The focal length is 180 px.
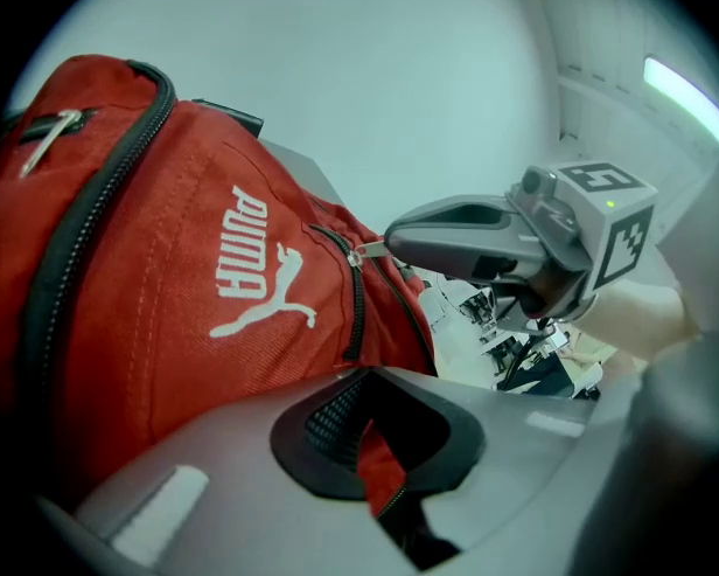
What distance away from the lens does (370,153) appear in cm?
76.3

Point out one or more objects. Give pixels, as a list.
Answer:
- white logo (260, 268)

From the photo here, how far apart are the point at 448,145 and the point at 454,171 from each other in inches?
8.90

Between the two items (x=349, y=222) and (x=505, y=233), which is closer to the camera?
(x=505, y=233)

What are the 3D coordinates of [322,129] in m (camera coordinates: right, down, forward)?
(-0.160, -0.684, 0.595)

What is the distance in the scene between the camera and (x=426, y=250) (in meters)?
0.109

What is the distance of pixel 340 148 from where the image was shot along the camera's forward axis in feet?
2.282

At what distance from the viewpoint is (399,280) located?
0.816ft

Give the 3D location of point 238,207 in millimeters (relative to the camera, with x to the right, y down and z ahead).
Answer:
(-64, -43, 78)

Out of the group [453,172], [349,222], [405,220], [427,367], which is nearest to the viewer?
[405,220]

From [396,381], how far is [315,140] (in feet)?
2.972

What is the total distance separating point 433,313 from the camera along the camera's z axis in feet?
5.769

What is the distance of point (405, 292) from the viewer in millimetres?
241

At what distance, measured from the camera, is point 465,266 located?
0.343 ft

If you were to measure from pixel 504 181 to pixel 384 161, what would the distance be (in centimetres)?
144.1

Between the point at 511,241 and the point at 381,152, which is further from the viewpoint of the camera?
the point at 381,152

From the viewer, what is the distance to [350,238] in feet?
0.844
